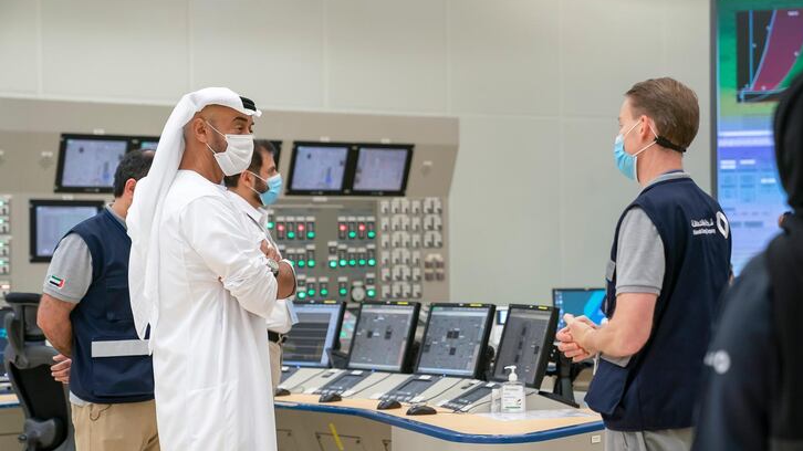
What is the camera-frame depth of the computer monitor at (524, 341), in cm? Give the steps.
Edge pixels: (549, 306), (527, 387)
Real span parallel to the image plane ≈ 34.7 cm
Span in the image = √((549 - 527)² + (387 - 306)²) = 84 px
Focal length ≈ 990 px
Depth = focal length · real span / span in the image = 990 · 34.7 / 84 = 409.0 cm
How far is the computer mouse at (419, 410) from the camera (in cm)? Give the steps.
Edge pixels: (406, 410), (437, 410)
Real span parallel to the image plane ≈ 12.0 cm
Span in the image = 437 - 406 = 31 px
Depth = focal length · real span / span in the image = 990 · 12.0 / 31 = 383.2 cm
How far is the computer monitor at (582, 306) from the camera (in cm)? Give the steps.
Edge pixels: (552, 305), (604, 305)
Real span parallel to the image plane ≈ 33.2 cm
Span in the image = 604 - 552 = 52 px
Depth = focal length · real span / span in the image = 990 · 33.2 / 52 = 632.1 cm
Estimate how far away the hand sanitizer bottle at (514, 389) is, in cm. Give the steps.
Edge pixels: (513, 365), (513, 412)
Real span parallel to the image plane ≈ 18.5 cm
Span in the image = 412 - 365 = 47 px
Depth = focal length · real span / span in the image = 990 · 18.5 / 47 = 389.7 cm
